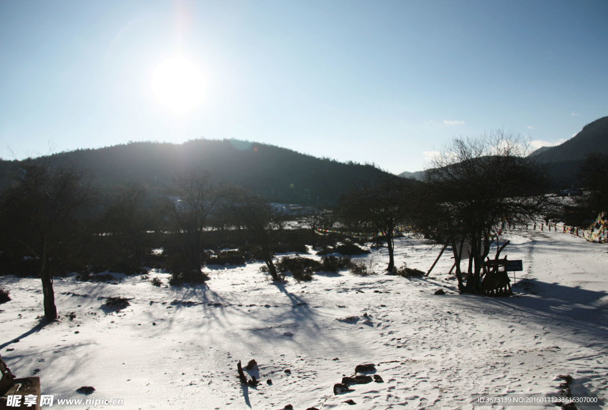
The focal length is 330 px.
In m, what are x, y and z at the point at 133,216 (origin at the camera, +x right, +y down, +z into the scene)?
(-14.94, 1.06, 28.39)

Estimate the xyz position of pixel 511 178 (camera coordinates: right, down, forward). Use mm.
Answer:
(8377, -1054, 13120)

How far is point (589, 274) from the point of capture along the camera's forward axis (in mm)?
17526

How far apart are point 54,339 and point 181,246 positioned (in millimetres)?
22572

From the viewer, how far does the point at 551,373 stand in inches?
235

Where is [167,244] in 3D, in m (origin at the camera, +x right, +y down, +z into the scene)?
(-16.31, 4.75, 38.90)

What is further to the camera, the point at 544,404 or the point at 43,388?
the point at 43,388

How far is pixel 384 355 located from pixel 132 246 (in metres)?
28.7

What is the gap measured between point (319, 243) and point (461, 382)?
120 feet

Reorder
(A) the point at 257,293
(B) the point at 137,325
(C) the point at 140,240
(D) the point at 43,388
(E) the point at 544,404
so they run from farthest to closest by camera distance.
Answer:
(C) the point at 140,240
(A) the point at 257,293
(B) the point at 137,325
(D) the point at 43,388
(E) the point at 544,404

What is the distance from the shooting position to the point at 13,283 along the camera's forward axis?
19629mm

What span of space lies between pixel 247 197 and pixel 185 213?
835cm

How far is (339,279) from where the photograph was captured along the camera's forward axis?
2125cm

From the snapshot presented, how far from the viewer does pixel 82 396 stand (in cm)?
608

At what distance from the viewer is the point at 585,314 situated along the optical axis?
10.3 metres

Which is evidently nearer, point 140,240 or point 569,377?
point 569,377

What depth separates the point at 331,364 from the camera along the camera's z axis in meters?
7.67

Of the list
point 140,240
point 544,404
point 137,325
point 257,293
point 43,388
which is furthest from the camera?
point 140,240

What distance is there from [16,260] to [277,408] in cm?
2805

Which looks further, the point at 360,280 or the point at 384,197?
the point at 384,197

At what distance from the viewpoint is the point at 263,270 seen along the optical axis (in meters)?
26.2

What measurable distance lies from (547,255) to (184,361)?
94.6 ft

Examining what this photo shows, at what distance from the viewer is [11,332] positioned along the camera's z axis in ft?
34.5
